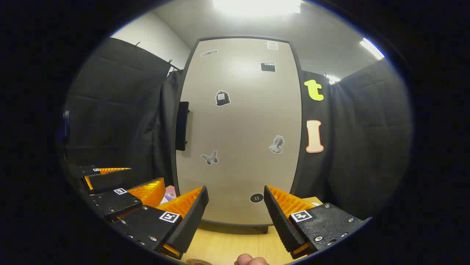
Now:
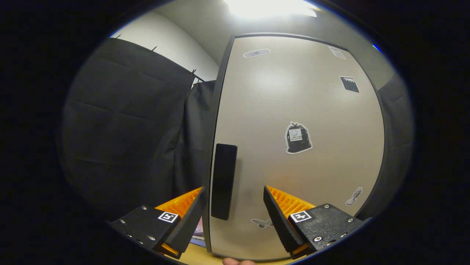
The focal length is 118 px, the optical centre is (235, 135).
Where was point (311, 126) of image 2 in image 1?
[230, 92]
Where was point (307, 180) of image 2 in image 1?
[229, 122]
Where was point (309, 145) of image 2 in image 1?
[228, 102]
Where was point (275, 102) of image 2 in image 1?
[212, 81]
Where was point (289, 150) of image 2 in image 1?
[217, 104]
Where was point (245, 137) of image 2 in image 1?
[195, 100]
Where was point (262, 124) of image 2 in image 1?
[203, 93]
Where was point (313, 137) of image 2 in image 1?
[231, 98]
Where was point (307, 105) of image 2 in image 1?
[229, 81]
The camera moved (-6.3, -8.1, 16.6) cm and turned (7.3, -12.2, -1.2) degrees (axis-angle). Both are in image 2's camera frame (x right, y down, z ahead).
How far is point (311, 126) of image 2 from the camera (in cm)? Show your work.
In image 1: (230, 92)
Lens distortion: too large to triangulate
Depth ≈ 15.7 cm
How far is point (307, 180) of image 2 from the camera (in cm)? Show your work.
In image 1: (229, 122)
Lens distortion: too large to triangulate
Depth ≈ 14.8 cm
